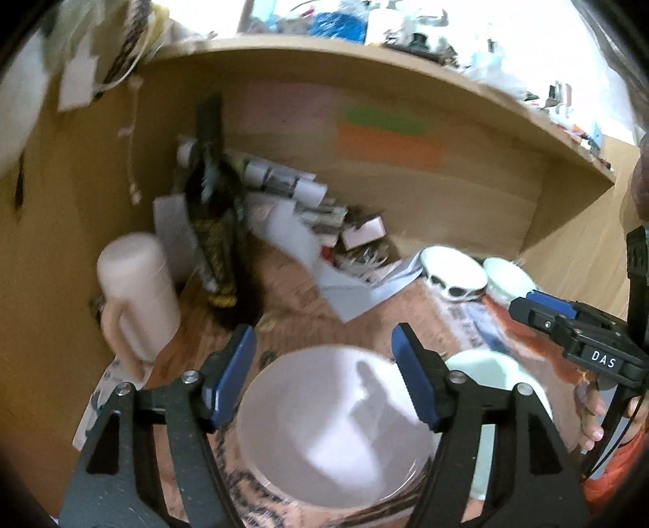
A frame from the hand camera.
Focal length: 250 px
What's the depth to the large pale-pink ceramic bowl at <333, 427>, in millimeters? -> 194 millimetres
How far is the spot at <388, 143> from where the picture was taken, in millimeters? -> 402 millimetres
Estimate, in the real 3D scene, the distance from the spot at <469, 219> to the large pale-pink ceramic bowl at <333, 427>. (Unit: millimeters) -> 489 millimetres
